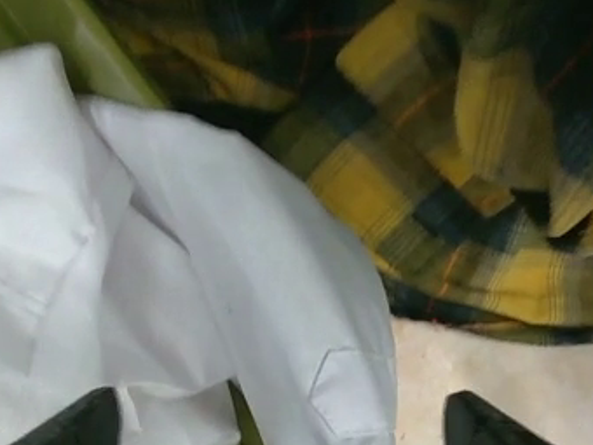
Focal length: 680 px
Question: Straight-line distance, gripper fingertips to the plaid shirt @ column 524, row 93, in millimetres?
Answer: The fingertips are 113 mm from the plaid shirt @ column 524, row 93.

